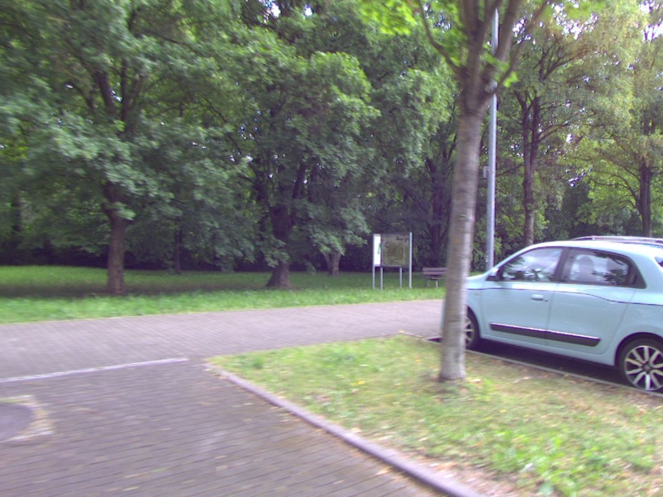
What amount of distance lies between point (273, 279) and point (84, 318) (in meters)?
9.23

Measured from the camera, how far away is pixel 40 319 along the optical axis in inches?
322

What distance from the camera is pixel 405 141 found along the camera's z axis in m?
13.7

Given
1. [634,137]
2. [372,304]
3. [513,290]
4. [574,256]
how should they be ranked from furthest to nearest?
[634,137], [372,304], [513,290], [574,256]

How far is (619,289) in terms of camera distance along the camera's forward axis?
5847 mm

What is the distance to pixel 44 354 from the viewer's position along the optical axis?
6.02m

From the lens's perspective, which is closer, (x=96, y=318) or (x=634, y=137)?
(x=96, y=318)

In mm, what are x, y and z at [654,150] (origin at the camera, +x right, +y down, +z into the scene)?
(12683, -3696, 21005)

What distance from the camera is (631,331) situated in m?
5.67

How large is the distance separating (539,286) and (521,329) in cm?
56

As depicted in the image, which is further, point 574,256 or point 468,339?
point 468,339

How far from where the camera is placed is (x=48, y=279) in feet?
60.0

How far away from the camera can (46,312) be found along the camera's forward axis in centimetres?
856

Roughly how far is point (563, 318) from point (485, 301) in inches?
43.8

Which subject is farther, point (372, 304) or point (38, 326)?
point (372, 304)

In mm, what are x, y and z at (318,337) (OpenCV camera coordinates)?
(-170, 1178, 7511)

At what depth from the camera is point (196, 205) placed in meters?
12.6

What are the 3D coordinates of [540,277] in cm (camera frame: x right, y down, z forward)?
(262, 35, 672)

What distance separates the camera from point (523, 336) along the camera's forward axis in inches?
267

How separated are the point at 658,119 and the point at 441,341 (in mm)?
19516

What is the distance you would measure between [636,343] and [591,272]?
951mm

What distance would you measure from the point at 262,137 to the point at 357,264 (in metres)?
24.6

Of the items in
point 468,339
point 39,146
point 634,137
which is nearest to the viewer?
point 468,339
